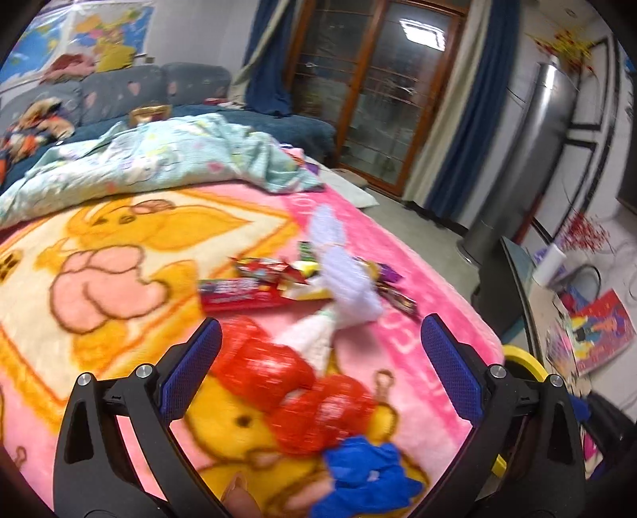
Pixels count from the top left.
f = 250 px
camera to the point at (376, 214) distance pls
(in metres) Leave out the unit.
1.867

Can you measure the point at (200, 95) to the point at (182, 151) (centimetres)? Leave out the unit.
251.1

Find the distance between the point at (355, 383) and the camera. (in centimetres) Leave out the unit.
15.3

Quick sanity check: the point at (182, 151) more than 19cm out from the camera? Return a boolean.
True

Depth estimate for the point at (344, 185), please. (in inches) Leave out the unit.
39.1

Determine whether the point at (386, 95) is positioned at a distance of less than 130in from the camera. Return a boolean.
True

